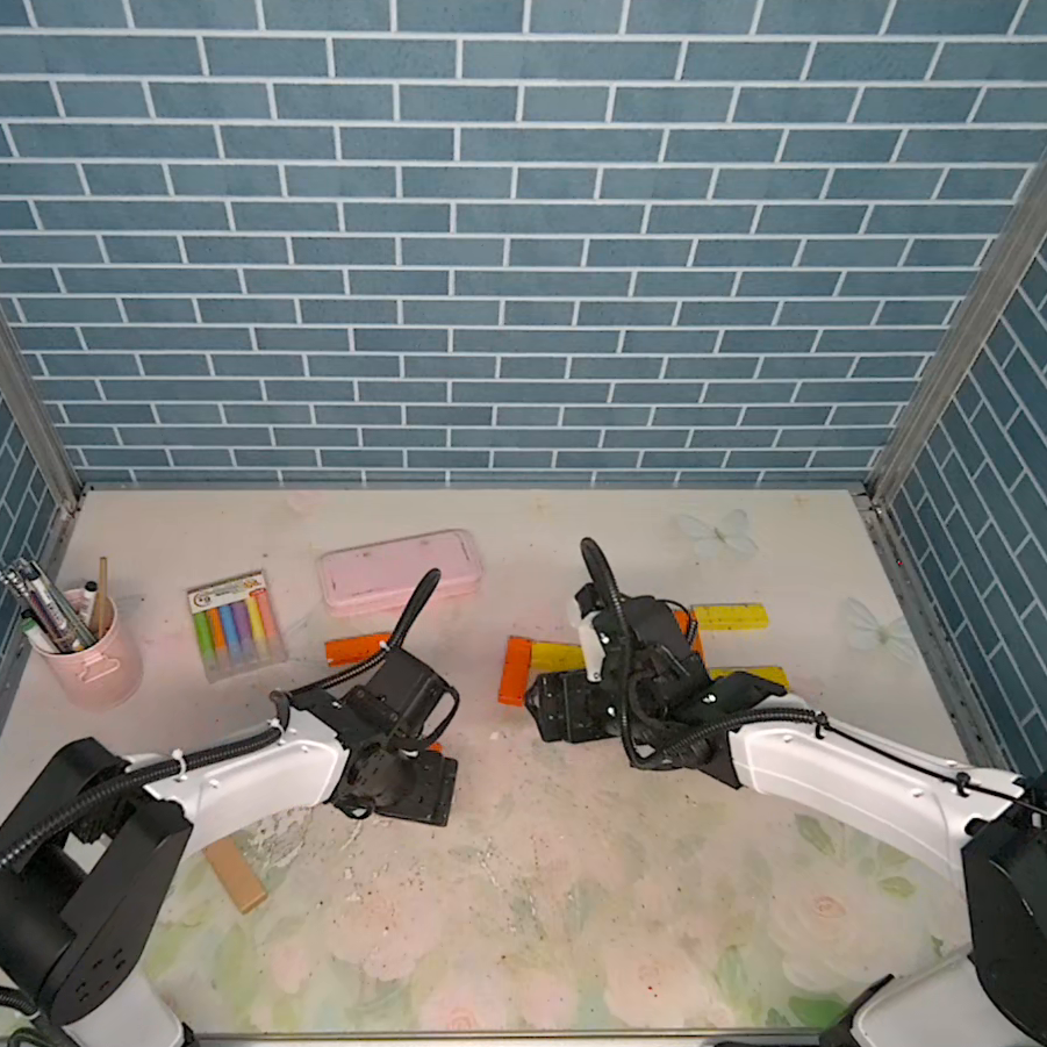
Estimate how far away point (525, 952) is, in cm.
83.8
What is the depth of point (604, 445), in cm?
121.7
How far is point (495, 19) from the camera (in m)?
0.80
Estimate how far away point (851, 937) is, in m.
0.85
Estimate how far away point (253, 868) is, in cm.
88.6
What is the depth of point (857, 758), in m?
0.55
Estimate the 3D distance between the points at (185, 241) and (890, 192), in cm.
78.9
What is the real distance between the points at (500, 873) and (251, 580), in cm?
48.3
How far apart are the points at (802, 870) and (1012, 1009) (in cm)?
43.0
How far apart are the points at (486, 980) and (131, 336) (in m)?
0.85
